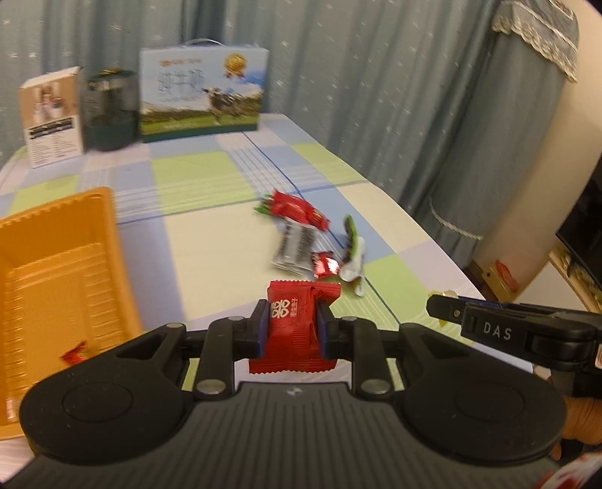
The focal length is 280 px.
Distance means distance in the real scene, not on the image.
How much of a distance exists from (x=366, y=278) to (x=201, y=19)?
0.769 metres

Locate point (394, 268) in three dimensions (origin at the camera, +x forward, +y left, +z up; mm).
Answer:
(372, -138, -41)

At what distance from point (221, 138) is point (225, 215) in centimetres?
27.2

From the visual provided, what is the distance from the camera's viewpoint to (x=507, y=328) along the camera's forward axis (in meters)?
0.108

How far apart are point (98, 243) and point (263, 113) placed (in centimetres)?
66.6

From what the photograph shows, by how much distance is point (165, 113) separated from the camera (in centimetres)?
50.4

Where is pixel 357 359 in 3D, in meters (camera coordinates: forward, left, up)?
(0.075, -0.018, -0.035)

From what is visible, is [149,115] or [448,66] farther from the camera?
[448,66]

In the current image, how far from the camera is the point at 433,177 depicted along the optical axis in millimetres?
1371

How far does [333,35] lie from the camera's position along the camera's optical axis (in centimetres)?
71.5

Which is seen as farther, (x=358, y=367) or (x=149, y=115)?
(x=149, y=115)

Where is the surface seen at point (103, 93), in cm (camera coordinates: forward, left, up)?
(40.3, 37.4, 28.5)

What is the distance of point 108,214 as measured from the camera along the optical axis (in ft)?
0.852

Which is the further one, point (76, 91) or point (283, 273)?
point (76, 91)

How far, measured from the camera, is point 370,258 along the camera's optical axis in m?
0.379

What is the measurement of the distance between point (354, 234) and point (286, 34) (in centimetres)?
67.3

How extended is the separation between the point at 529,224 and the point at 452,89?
835 millimetres

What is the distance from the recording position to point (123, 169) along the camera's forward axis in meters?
0.436

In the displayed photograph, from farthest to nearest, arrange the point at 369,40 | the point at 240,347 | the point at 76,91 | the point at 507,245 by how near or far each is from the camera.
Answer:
the point at 507,245, the point at 369,40, the point at 76,91, the point at 240,347

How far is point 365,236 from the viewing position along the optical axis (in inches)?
16.34

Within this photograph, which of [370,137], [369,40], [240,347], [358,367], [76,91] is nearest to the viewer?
[358,367]

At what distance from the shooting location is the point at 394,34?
2.674 ft

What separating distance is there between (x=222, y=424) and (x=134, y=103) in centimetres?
61.7
